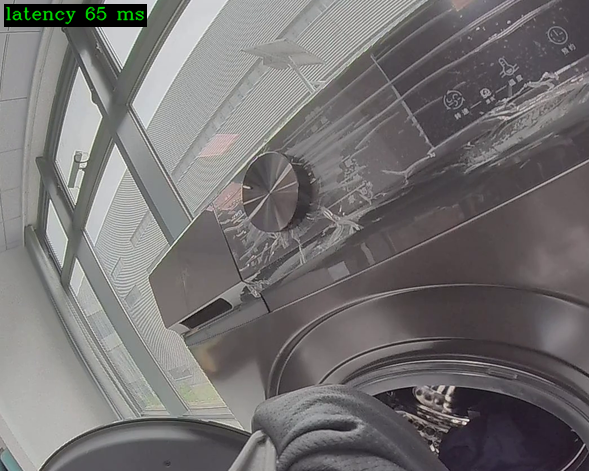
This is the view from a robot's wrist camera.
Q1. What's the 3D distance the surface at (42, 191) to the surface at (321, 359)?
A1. The surface at (321, 359) lies at a distance from the surface at (42, 191) of about 3.813 metres.

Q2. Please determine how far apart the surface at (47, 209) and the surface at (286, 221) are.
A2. The real-world distance between the surface at (47, 209) and the surface at (286, 221) is approximately 3.872 metres.

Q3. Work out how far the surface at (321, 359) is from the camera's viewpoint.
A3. The distance from the camera to the surface at (321, 359) is 0.265 metres.

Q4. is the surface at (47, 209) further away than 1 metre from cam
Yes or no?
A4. yes

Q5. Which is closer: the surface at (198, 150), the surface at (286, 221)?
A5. In the comparison between the surface at (198, 150) and the surface at (286, 221), the closer to the camera is the surface at (286, 221).

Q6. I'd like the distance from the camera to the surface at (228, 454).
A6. Looking through the camera, the surface at (228, 454) is about 0.283 metres away.

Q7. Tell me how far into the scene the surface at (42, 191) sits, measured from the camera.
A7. From the lens, the surface at (42, 191) is about 2.677 metres away.

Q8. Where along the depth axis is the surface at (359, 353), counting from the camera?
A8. The camera sees the surface at (359, 353) at a depth of 0.240 metres.

